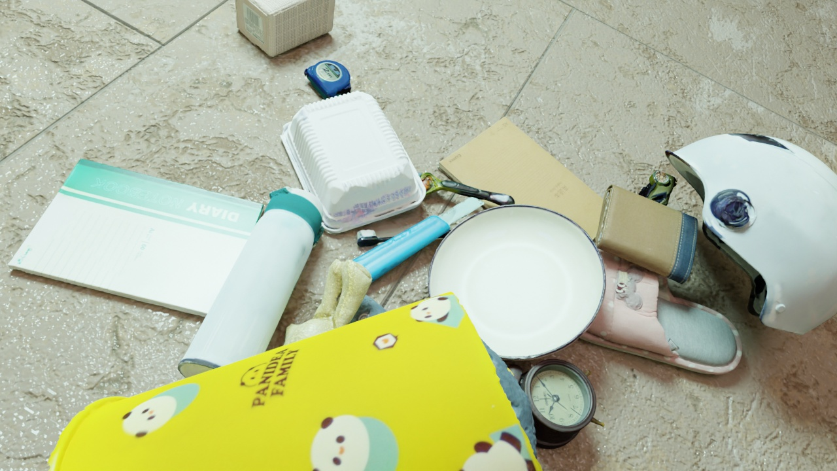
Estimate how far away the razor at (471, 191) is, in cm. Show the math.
Edge pixels: (420, 177), (515, 203)
True span across the view ~ 12.3 cm
Apparent span = sqrt((515 - 420)**2 + (203 - 177)**2) = 98 px
Focal length ~ 600 px
Depth = focal length * true span / apparent span = 600 * 12.3 / 98 = 75.3 cm
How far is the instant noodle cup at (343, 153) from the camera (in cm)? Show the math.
Edge pixels: (320, 100), (380, 220)
True span across the view ~ 16.1 cm
Apparent span = sqrt((380 - 320)**2 + (220 - 100)**2) = 134 px
Depth = focal length * true span / apparent span = 600 * 16.1 / 134 = 72.1 cm
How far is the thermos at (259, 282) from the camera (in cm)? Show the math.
Edge pixels: (300, 189), (201, 373)
True span across the view ~ 21.1 cm
Apparent span = sqrt((300 - 201)**2 + (373 - 189)**2) = 209 px
Depth = focal length * true span / apparent span = 600 * 21.1 / 209 = 60.6 cm
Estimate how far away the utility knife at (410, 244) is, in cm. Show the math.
Edge pixels: (365, 269), (481, 201)
True span across the view ~ 15.5 cm
Apparent span = sqrt((481 - 365)**2 + (269 - 201)**2) = 134 px
Depth = focal length * true span / apparent span = 600 * 15.5 / 134 = 69.4 cm
